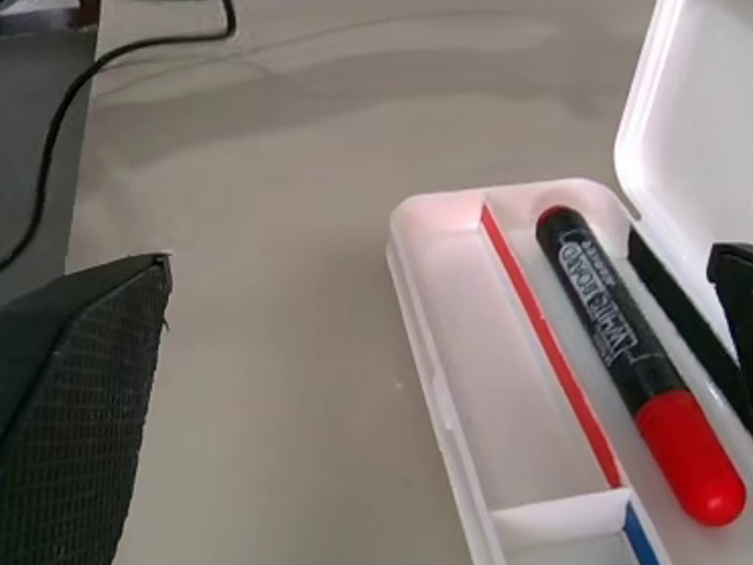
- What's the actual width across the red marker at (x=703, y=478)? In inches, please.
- 0.7 in
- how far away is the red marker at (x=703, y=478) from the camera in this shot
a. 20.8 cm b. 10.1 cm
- a
